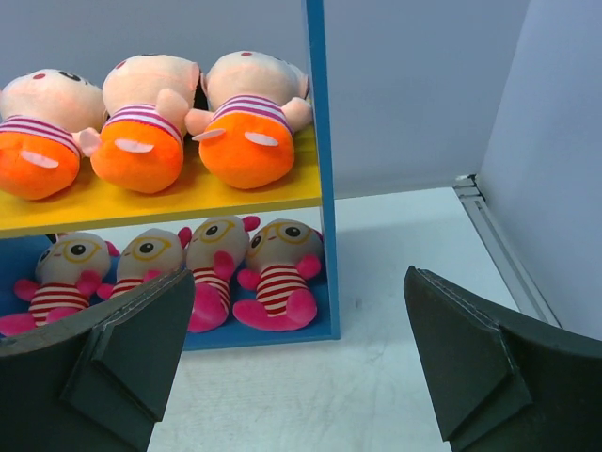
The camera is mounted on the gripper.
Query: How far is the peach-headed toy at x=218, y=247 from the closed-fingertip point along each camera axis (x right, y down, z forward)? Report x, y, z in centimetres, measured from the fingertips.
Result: (-11.7, 1.5, 40.4)
